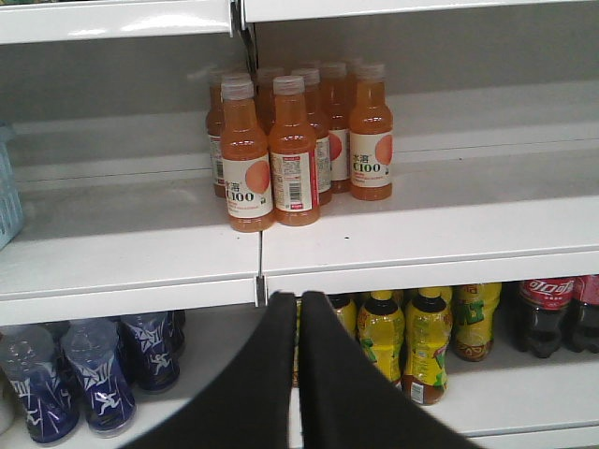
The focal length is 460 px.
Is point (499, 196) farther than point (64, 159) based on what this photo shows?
No

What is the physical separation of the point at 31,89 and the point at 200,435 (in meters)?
0.85

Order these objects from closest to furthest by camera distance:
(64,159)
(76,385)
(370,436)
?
(370,436) < (76,385) < (64,159)

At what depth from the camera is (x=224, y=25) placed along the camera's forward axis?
0.41m

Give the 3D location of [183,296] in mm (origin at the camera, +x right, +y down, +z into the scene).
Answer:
(-117, 88, 465)

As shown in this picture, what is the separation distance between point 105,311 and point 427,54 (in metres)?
0.63

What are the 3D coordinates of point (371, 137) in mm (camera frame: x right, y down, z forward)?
(101, -103, 666)

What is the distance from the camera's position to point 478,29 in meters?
0.77

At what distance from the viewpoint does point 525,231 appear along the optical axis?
0.59 meters

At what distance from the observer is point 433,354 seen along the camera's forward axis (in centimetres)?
67.1

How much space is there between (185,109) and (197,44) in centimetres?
11.0

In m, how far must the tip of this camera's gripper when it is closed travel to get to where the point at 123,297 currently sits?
0.46

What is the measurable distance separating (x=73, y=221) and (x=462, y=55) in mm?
678

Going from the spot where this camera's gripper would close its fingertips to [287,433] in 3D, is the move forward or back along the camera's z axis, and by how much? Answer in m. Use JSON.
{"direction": "back", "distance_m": 0.059}

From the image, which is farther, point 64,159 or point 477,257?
point 64,159

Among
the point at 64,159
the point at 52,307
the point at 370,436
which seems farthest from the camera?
the point at 64,159

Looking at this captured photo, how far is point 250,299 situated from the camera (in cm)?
53.6

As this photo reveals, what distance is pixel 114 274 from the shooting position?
1.804ft

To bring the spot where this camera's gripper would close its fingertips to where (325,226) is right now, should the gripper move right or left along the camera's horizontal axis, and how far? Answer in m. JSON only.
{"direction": "right", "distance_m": 0.034}

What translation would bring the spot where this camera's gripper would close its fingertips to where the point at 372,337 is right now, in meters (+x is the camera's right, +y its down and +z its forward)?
(0.102, 0.154, 0.548)

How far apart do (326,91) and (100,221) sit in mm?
387

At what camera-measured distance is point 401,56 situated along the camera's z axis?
781 mm

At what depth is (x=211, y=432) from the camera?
6.0cm

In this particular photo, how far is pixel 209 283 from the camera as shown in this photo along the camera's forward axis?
51.0 centimetres

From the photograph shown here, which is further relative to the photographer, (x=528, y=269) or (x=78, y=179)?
(x=78, y=179)

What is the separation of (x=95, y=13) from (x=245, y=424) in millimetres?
428

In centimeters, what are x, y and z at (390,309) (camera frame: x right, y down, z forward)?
(12.8, 14.2, 65.9)
